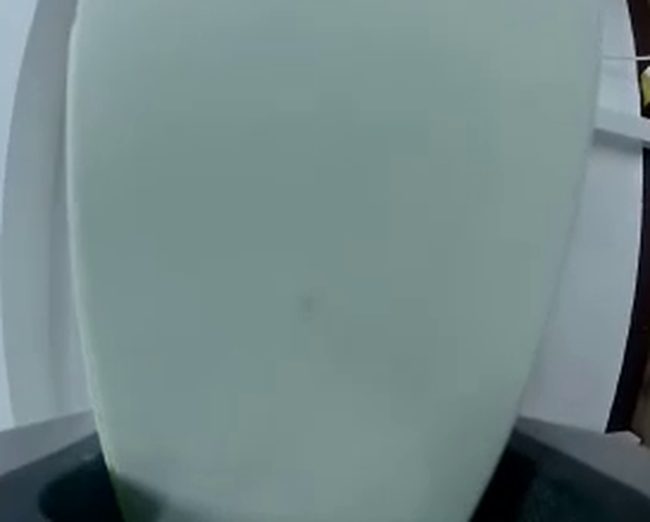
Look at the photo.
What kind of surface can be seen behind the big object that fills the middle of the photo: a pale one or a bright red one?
A pale surface is behind the big object.
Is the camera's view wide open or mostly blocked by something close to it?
The view is mostly blocked by a large object close to the camera.
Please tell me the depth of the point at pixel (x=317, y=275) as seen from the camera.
Close to 2.2 in.
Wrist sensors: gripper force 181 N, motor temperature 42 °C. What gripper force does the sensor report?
The gripper force reading is 181 N.
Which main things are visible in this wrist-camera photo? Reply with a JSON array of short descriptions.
["large pale grey-green smooth object", "white or pale grey surfaces", "dark parts at the bottom corners", "dark strip at the right edge"]
